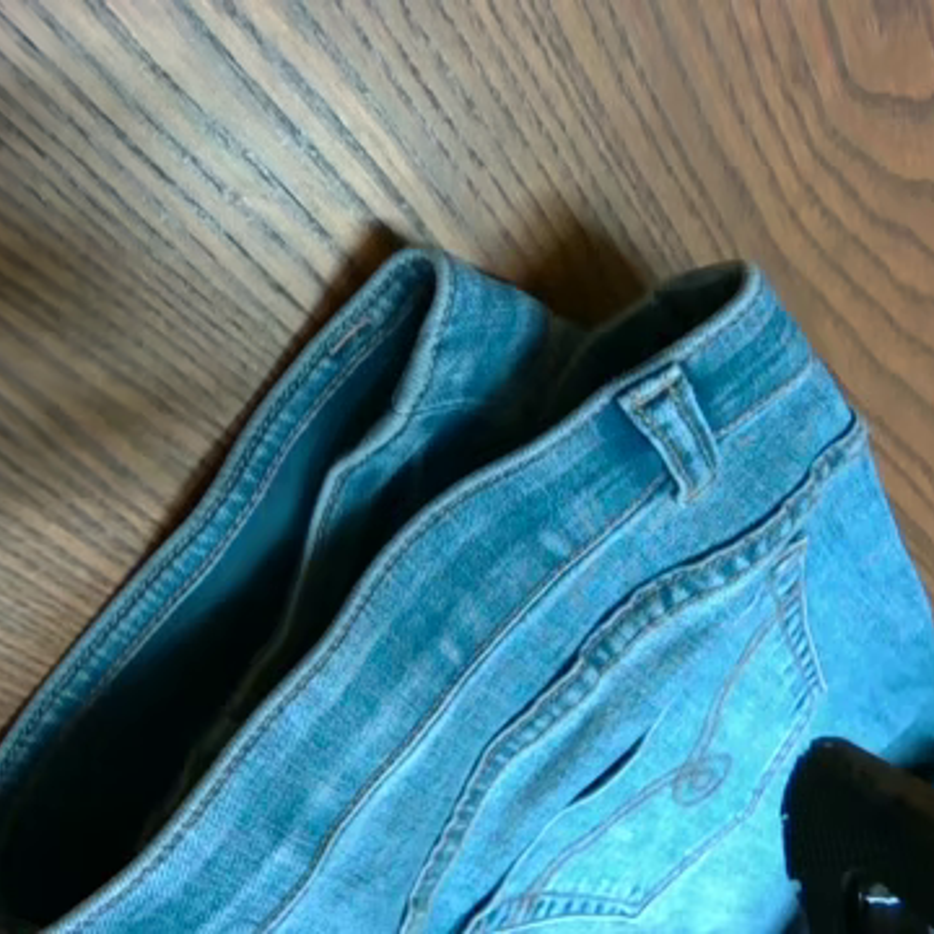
**From the camera's view, which of the two is not the leftmost: the back pocket at (631,766) or the denim at (434,709)?**
The back pocket

**Which way in the image should the back pocket at (631,766) be dragged so it ends up nearer the denim at (434,709), right or left?**
Left

